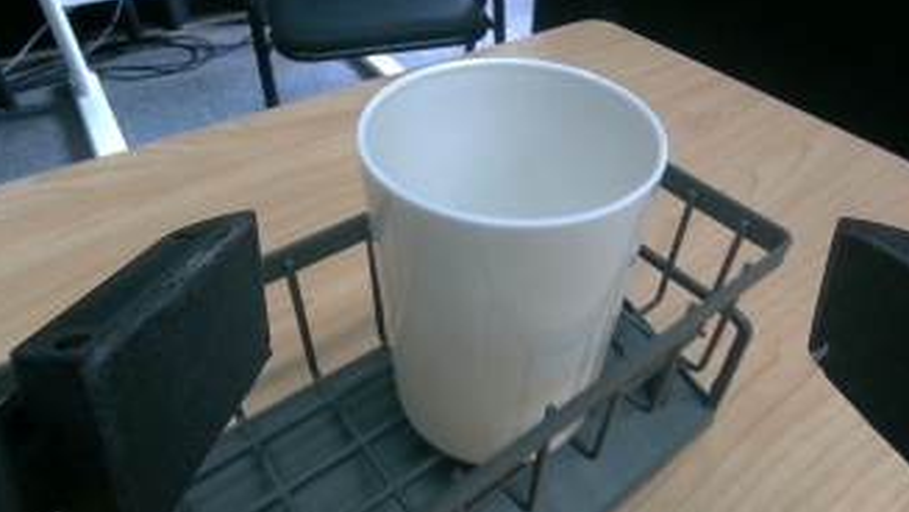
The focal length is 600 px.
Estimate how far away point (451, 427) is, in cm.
16.7
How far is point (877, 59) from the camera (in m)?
1.08
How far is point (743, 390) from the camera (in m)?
0.26
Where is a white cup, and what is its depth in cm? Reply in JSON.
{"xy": [515, 148], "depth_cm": 18.5}
